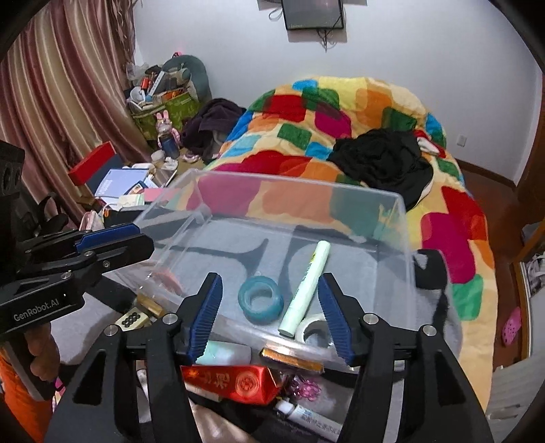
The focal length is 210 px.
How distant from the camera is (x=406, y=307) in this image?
0.105 m

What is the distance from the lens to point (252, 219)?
0.275 metres

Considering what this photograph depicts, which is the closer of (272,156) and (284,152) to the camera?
(272,156)

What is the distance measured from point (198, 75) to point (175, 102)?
0.314 meters

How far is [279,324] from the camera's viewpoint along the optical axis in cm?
18.1

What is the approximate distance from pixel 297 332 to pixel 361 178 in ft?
1.397

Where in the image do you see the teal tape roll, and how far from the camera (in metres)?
(261, 298), 0.200 metres

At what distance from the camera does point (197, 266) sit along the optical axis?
0.239 metres

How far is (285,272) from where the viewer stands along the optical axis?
22.1 cm

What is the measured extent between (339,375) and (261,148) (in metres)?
0.555

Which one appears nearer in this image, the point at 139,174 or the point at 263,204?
the point at 263,204

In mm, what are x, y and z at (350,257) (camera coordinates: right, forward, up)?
(93, 223, -35)

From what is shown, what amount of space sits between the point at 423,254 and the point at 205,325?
277mm

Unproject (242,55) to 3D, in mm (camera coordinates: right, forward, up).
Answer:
(-196, 1232, 1329)

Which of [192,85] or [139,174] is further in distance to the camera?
[192,85]

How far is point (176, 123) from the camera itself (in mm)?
1408

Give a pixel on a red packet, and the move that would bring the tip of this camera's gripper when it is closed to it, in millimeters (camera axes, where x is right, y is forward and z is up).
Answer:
(235,378), offset (-21, -27, -56)

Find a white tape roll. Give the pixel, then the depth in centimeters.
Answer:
(315, 332), 16.5 centimeters

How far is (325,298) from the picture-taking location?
0.102 metres

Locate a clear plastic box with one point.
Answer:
(307, 186)

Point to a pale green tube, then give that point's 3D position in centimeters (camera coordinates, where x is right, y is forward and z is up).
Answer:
(307,290), at (3.6, 18.3, -5.8)

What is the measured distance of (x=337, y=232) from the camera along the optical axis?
0.778 feet
